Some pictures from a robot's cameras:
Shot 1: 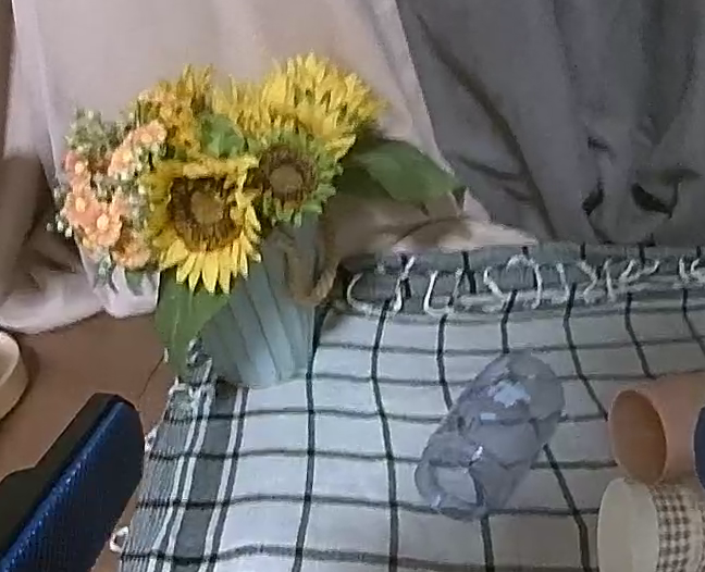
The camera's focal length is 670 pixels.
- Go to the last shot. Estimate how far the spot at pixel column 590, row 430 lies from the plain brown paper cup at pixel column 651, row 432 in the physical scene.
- 7 centimetres
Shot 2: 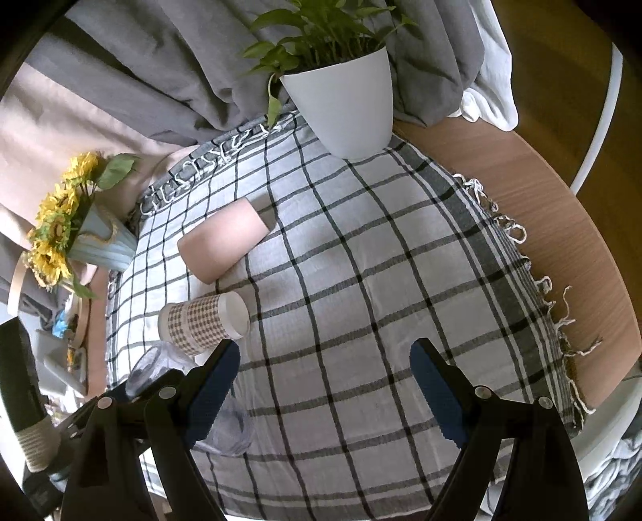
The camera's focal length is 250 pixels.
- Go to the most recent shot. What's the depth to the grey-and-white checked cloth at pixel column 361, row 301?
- 25 centimetres
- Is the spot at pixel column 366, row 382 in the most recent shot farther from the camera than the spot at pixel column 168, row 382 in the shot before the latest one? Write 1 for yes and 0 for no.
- 0
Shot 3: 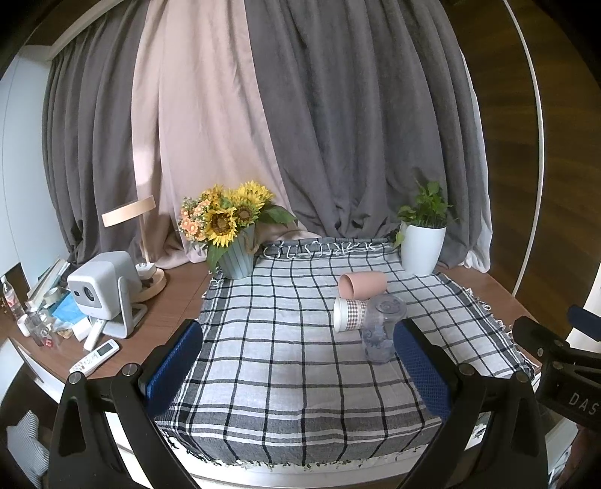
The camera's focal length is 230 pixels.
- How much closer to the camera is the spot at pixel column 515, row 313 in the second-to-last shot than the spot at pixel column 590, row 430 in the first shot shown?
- 31 centimetres
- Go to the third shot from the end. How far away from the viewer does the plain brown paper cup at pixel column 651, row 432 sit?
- 43 centimetres
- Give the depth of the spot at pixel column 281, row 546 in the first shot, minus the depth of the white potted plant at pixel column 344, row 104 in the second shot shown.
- 19 centimetres
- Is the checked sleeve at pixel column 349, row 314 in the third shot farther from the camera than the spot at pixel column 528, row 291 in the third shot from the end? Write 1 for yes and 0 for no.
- 0
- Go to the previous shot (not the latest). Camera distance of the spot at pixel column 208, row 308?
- 24 centimetres
